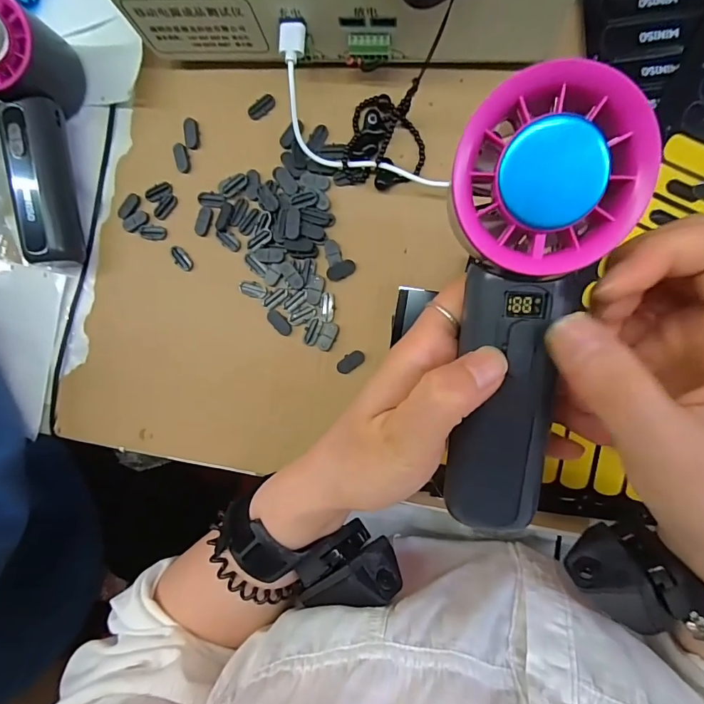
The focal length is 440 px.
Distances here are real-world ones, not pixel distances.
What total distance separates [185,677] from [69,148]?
1.132 feet

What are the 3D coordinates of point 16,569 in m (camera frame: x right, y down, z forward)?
(-0.325, 0.213, 0.412)

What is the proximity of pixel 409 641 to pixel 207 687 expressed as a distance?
115 mm

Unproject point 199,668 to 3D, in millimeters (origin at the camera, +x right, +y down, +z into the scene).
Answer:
(-84, 174, 227)

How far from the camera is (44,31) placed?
0.30 meters

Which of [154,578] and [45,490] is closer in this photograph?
[154,578]

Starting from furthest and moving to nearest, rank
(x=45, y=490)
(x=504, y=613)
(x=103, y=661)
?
(x=45, y=490)
(x=103, y=661)
(x=504, y=613)

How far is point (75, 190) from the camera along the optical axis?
31.9 cm

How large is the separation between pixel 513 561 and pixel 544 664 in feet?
0.21

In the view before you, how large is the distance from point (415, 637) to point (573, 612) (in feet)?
0.28

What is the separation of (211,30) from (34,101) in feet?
0.41

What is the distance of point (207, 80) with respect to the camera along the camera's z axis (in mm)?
310

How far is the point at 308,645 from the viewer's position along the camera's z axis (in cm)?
20.2

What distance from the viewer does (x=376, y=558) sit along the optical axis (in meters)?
0.22

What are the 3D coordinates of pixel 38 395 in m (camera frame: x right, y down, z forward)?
(-0.236, 0.034, 0.330)

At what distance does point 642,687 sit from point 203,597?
9.39 inches

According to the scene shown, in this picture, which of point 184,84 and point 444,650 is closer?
point 444,650

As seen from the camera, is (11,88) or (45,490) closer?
(11,88)

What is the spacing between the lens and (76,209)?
0.32 m

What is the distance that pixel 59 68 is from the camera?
31.1 centimetres

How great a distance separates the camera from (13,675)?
42.8 cm

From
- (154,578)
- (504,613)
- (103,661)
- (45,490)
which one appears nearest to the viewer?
(504,613)

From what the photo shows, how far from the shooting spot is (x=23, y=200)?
297mm
